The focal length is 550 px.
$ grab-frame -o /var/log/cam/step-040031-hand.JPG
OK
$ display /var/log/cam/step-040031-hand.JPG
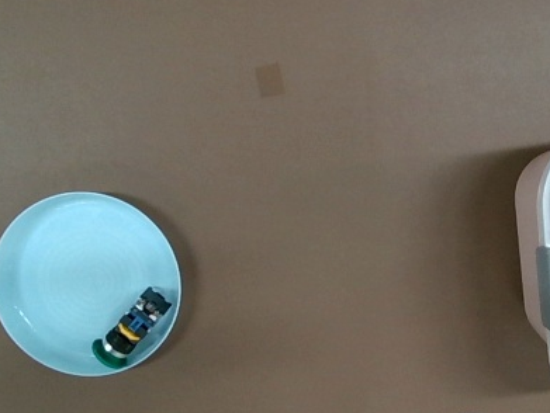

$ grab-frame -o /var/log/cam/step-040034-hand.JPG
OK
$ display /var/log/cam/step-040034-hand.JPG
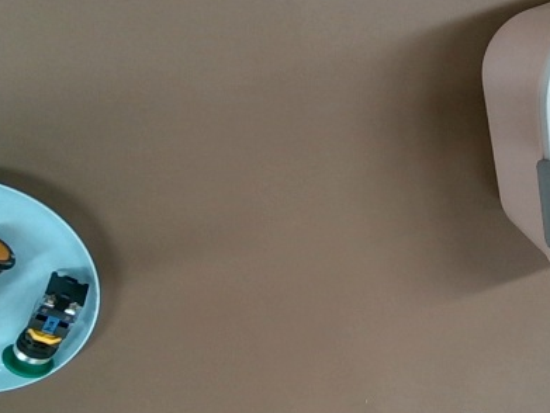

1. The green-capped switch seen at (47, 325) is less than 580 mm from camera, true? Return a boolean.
true
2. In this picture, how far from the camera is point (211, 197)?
447 mm.
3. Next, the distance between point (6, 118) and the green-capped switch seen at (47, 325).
I'd say 155 mm.
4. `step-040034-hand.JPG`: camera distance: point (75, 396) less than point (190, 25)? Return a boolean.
false
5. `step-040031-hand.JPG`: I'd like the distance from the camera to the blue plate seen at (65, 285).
Its depth is about 573 mm.
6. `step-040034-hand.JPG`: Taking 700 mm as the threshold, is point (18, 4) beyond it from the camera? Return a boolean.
false
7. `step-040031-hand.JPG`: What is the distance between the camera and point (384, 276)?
543 mm.
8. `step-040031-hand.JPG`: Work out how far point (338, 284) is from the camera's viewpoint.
Maybe 548 mm.
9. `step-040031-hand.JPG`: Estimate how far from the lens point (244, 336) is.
Around 562 mm.
